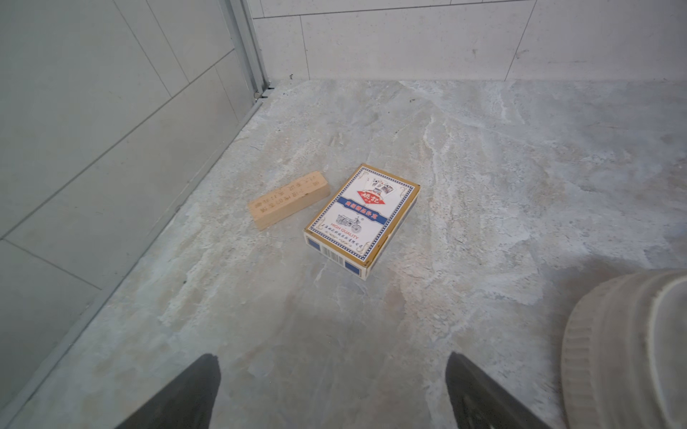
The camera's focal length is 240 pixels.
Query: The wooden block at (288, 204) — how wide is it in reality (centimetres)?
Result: 2.7 centimetres
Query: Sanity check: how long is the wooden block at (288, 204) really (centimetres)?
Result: 7.2 centimetres
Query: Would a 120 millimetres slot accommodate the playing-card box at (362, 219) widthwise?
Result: Yes
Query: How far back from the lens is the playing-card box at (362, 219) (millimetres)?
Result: 186 millimetres
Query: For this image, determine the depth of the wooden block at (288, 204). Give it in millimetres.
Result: 211 millimetres
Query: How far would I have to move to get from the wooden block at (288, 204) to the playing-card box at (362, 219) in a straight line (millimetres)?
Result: 68 millimetres
